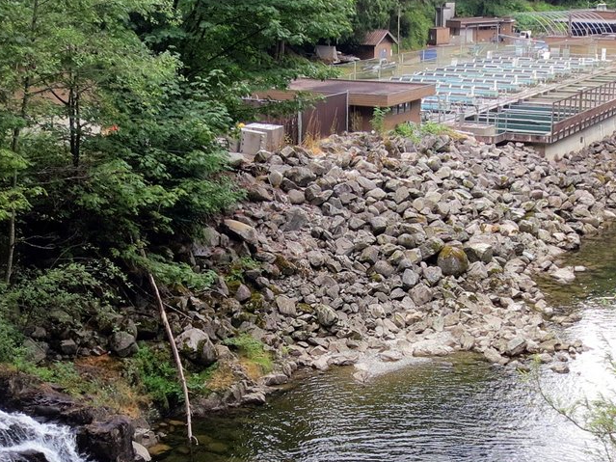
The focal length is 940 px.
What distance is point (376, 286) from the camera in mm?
26357

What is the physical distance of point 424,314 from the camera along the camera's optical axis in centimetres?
2579

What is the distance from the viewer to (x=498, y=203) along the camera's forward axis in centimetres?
3442

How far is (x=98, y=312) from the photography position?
19.9 metres

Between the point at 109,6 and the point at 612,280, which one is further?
the point at 612,280

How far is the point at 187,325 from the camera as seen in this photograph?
21520mm

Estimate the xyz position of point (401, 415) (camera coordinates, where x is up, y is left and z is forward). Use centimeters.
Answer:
(-397, -202, 1994)

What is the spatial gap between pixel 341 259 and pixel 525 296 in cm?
565

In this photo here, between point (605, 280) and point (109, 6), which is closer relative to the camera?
point (109, 6)

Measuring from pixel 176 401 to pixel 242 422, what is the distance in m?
1.47

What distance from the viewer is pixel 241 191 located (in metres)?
24.1

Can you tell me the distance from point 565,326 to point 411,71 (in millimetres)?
29167

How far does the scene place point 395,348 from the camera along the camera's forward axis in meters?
23.8

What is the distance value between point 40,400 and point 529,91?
38.3 metres

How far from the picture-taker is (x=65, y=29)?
1727 centimetres

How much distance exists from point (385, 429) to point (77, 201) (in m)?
7.99

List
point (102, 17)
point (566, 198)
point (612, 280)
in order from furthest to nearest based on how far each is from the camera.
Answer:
point (566, 198)
point (612, 280)
point (102, 17)

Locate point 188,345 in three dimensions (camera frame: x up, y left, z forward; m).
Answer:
(-2.54, 2.62, 20.61)

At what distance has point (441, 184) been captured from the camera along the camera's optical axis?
33792 millimetres

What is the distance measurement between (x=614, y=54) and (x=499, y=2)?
55.1 ft

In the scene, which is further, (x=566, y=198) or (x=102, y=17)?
(x=566, y=198)

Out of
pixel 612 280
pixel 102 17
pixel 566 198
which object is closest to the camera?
pixel 102 17

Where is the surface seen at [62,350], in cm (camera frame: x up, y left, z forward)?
(-246, 501, 1918)
